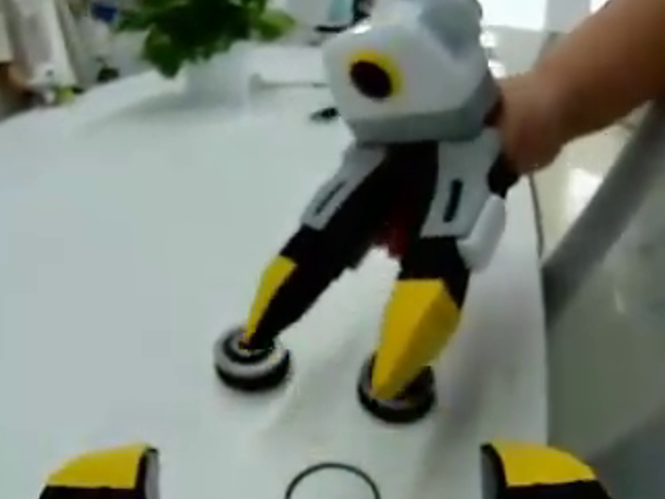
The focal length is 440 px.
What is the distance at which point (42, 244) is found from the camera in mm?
369

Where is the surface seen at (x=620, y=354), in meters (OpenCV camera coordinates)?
(0.188, 0.068, 0.238)

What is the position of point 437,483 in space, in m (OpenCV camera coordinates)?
(0.052, 0.114, 0.190)

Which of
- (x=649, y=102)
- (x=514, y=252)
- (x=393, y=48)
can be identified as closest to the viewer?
(x=393, y=48)

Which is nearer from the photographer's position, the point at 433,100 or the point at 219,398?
the point at 433,100

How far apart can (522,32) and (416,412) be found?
4.794 metres

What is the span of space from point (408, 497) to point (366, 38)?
0.215m

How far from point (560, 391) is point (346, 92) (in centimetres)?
24.6

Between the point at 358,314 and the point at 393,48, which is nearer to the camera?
the point at 393,48

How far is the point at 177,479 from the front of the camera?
186mm

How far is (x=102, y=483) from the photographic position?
79 millimetres

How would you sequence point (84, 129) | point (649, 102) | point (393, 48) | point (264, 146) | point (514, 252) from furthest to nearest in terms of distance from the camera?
point (84, 129) > point (264, 146) > point (514, 252) > point (649, 102) > point (393, 48)

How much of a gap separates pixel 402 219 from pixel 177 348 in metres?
0.160

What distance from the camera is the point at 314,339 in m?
0.278

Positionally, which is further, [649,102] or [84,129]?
[84,129]

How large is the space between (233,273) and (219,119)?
491 millimetres

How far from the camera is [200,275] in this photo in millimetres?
335

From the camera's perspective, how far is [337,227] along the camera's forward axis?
22.7 cm

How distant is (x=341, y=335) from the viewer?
0.923 ft

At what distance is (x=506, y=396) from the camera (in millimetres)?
236

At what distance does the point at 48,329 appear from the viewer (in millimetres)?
269

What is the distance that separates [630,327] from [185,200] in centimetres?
42.5

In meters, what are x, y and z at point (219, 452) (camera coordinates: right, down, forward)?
(-0.057, 0.103, 0.203)
